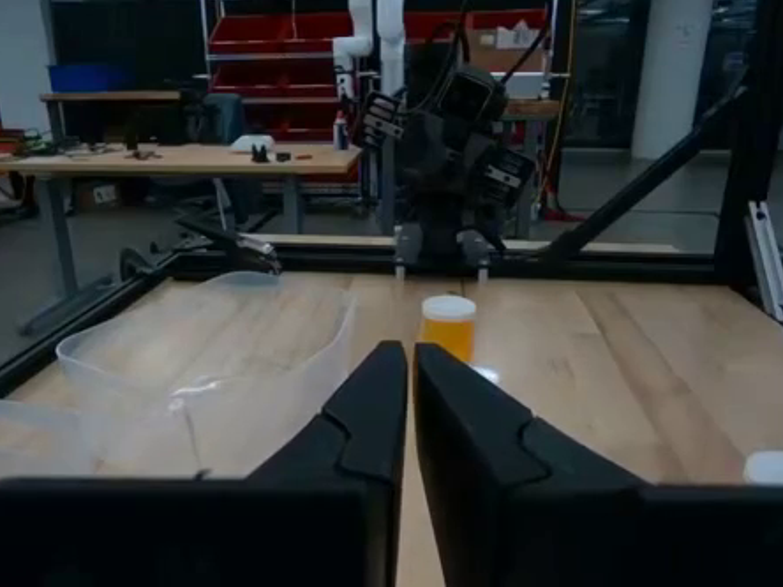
From the current fingertip position, the round white cap at (775, 466) is reached by moving 193 millimeters to the right, 130 millimeters down and 136 millimeters forward.
